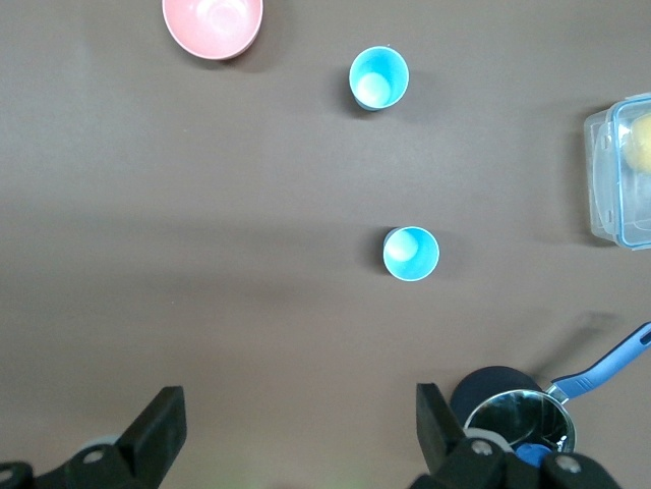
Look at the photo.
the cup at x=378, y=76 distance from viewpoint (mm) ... 577
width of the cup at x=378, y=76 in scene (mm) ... 86
